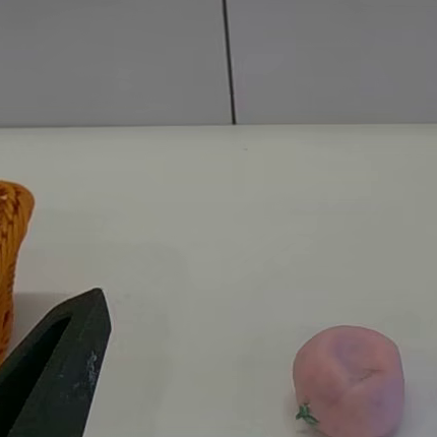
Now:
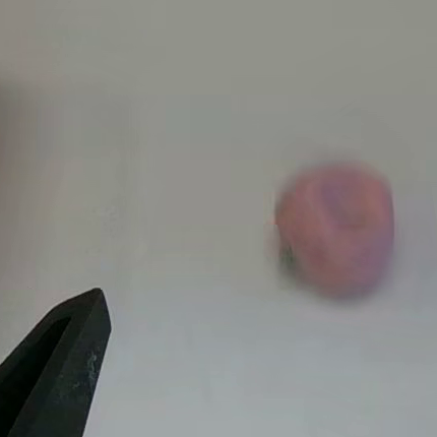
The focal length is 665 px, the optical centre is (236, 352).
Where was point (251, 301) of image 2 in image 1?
out of view
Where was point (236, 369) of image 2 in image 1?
out of view
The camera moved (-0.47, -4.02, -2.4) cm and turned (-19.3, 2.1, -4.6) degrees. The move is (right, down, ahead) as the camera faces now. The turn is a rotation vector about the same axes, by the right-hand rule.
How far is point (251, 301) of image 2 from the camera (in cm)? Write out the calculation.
In image 1: out of view, so can't triangulate
Depth ~ 44.0 cm
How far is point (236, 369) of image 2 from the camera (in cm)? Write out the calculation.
In image 1: out of view, so can't triangulate
Depth ~ 41.3 cm
